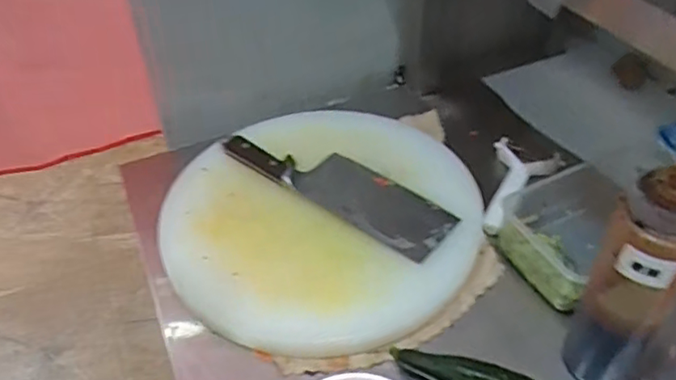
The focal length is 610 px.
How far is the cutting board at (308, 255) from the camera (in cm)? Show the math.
Endpoints: (157, 233), (484, 233)
True size ≈ 38.6 cm
Size in pixels = 484 − 157 = 327 px
Depth = focal length × true size / size in pixels = 610 × 38.6 / 327 = 72.0 cm
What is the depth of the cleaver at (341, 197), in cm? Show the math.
Endpoints: (232, 136), (433, 249)
True size ≈ 27.7 cm
Size in pixels = √((433 − 232)² + (249 − 136)²) = 231 px
Depth = focal length × true size / size in pixels = 610 × 27.7 / 231 = 73.1 cm
